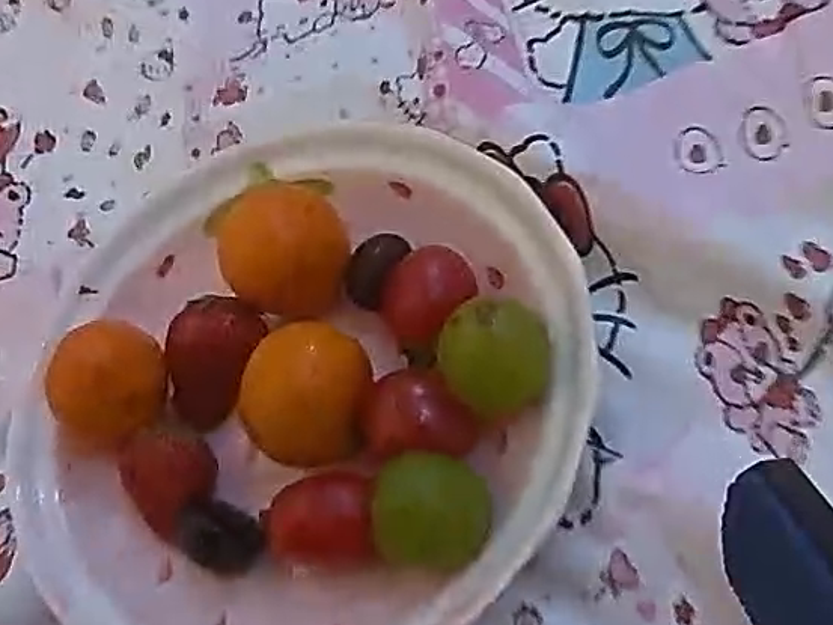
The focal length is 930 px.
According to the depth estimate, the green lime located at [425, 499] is 24 cm from the camera.
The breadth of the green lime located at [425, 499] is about 3 cm.
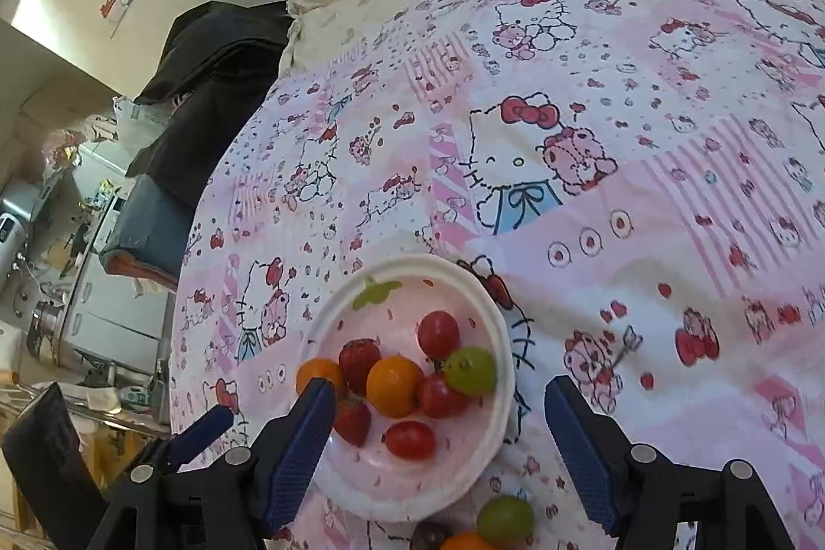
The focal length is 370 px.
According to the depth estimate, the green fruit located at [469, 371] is 21 cm from the camera.
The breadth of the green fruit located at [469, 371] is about 3 cm.
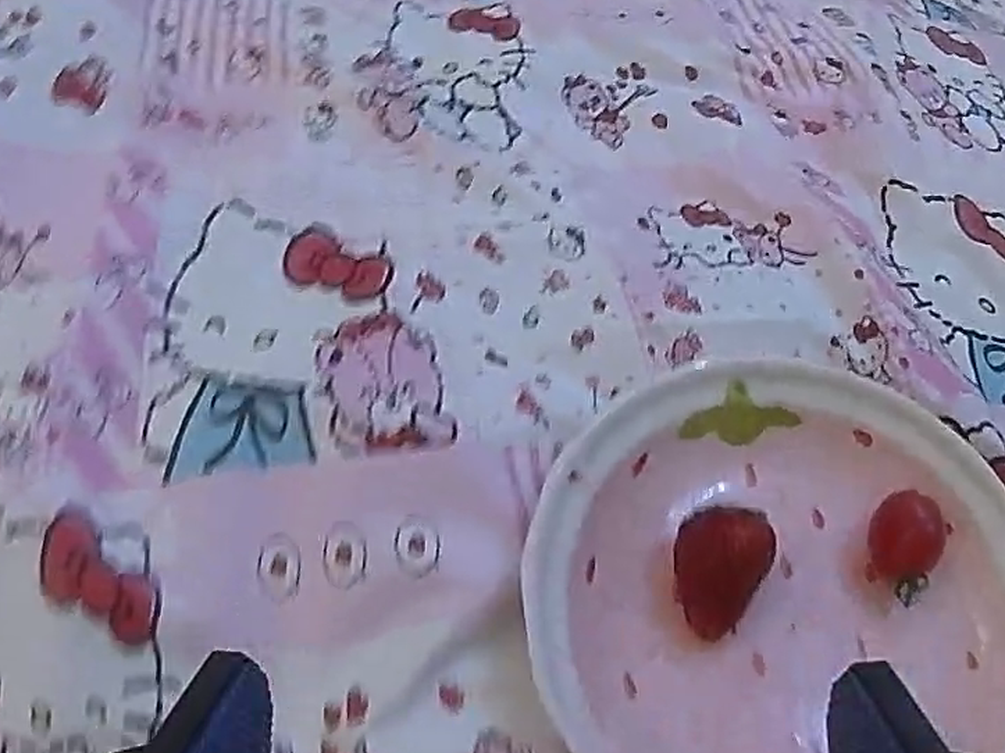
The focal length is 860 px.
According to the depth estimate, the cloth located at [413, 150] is 38 cm from the camera.
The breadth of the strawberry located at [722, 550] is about 3 cm.
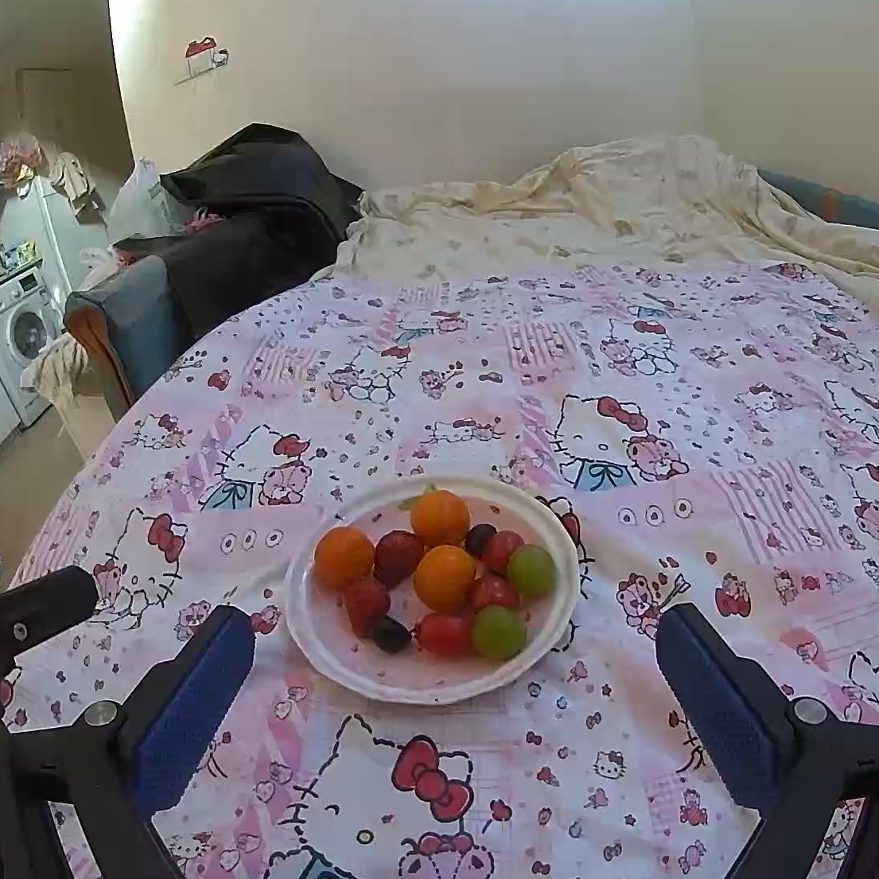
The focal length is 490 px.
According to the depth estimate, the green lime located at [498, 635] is 28 cm from the camera.
